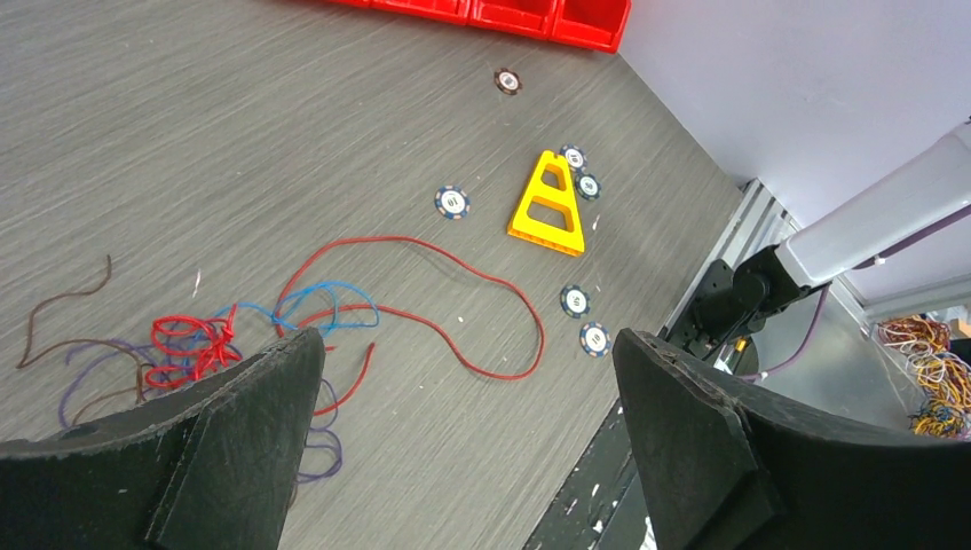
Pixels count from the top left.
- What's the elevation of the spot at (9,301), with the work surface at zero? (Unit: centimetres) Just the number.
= 0.0
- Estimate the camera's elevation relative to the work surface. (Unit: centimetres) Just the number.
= 45.9
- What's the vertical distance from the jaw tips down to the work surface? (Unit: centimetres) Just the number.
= 32.4
